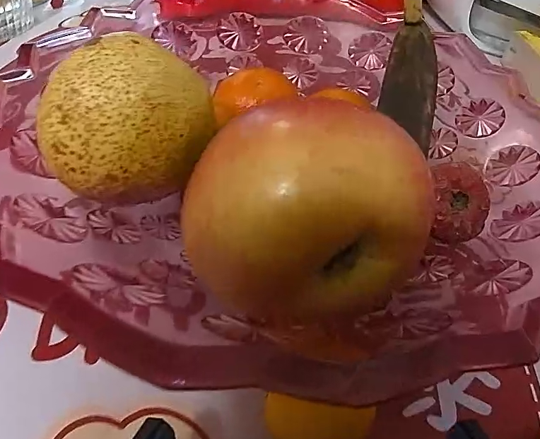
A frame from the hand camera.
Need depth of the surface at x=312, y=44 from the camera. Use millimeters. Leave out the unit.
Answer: 273
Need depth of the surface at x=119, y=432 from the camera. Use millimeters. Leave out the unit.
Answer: 131
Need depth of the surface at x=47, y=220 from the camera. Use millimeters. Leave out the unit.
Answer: 134
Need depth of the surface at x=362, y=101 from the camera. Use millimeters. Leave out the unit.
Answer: 219
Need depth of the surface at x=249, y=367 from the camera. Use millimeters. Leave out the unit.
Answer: 82
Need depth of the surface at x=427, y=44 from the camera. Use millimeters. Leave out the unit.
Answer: 200
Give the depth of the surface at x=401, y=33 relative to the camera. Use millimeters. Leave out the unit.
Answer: 203
